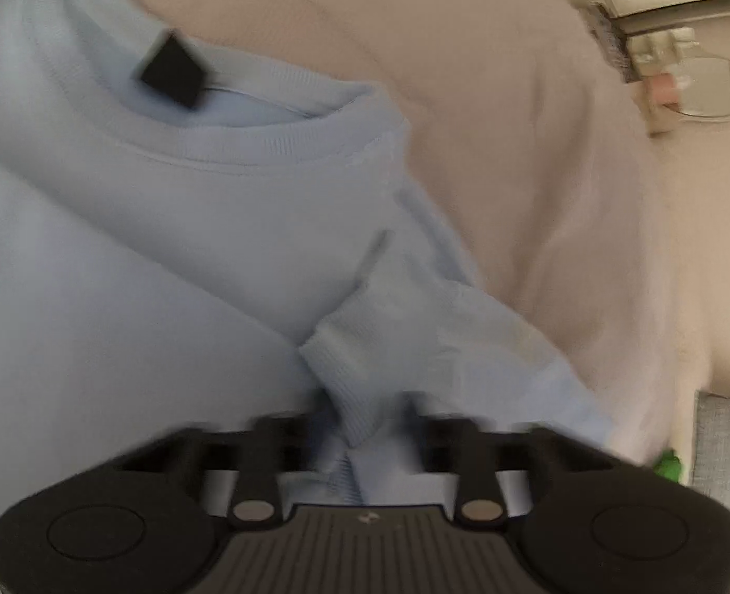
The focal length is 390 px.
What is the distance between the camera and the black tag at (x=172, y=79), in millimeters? about 123 millimeters
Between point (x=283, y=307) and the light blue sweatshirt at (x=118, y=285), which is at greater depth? point (x=283, y=307)
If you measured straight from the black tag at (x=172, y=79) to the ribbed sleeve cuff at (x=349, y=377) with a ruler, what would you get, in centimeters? about 14.4 centimeters
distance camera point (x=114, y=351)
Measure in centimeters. about 12.0 centimeters
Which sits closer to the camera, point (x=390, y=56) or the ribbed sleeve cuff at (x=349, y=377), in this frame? the ribbed sleeve cuff at (x=349, y=377)
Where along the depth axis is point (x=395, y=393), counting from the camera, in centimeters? about 17.0 centimeters
